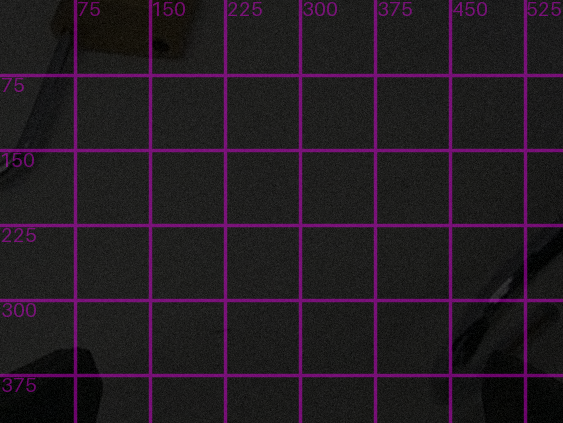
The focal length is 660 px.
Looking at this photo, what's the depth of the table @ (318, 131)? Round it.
I'd say 28cm.
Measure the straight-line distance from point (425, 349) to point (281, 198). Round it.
It comes to 8cm.
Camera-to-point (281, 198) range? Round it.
It's roughly 26cm from the lens.
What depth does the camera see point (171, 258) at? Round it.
About 25cm.
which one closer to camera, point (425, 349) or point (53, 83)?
Closer: point (425, 349)
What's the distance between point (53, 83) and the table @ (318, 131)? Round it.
11cm
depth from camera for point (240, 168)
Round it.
Approximately 27cm.
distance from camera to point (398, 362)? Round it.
It's about 22cm away.
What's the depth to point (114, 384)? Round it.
About 22cm.
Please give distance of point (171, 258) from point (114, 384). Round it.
Roughly 5cm.
